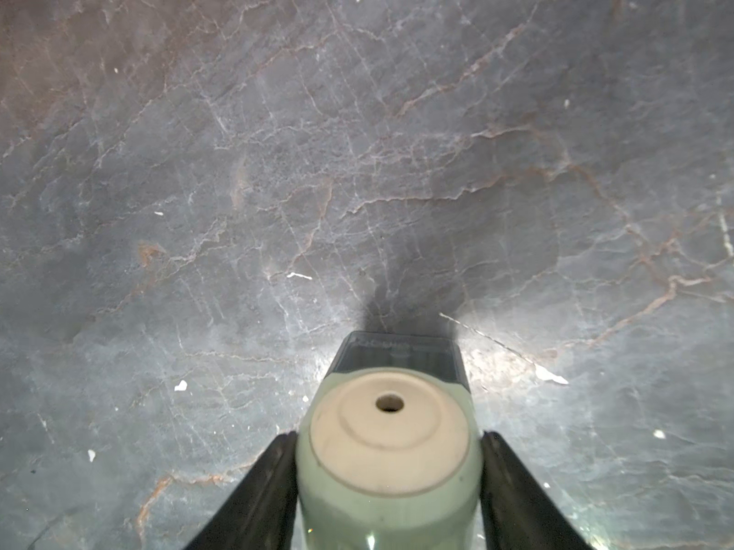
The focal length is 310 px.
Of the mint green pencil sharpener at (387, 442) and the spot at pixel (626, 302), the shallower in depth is the mint green pencil sharpener at (387, 442).
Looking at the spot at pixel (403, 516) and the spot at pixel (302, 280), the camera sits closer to the spot at pixel (403, 516).
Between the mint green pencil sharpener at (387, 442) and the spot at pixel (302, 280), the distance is 4.1 in.
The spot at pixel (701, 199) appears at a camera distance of 4.5 in.
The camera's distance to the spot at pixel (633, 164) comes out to 4.6 in.
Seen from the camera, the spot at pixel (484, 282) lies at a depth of 5.7 in.
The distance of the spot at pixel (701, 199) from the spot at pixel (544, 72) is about 3.1 in.
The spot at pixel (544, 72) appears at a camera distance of 4.7 in.
